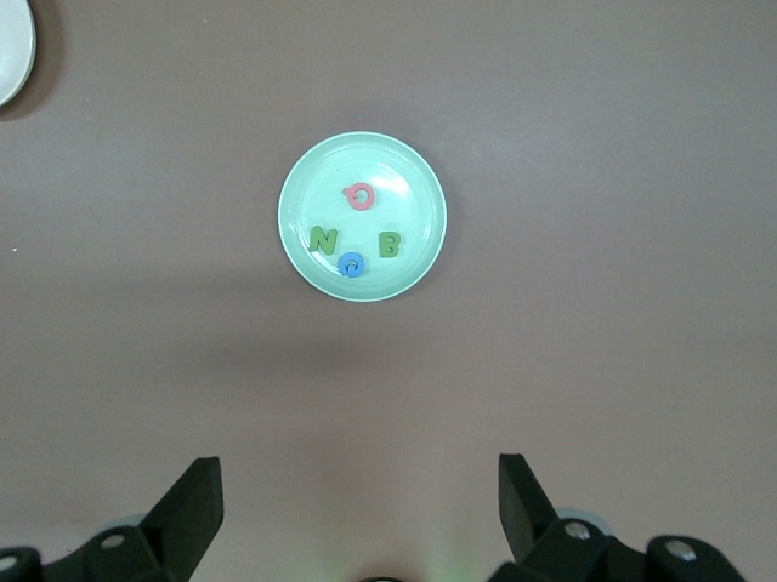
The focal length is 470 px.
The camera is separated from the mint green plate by 57 cm.
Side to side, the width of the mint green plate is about 20 cm.
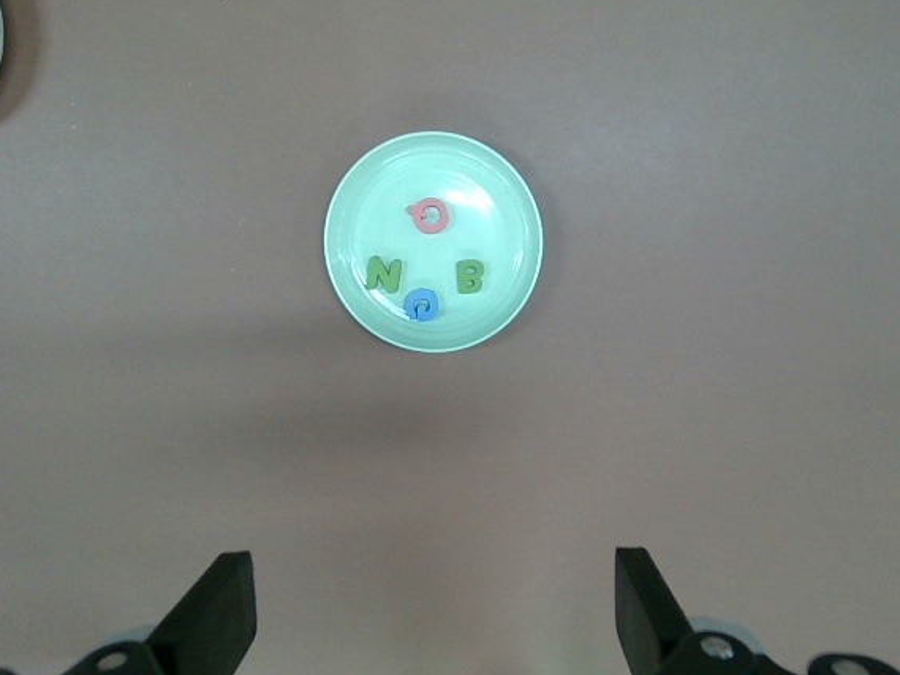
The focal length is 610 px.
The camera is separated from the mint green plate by 57 cm.
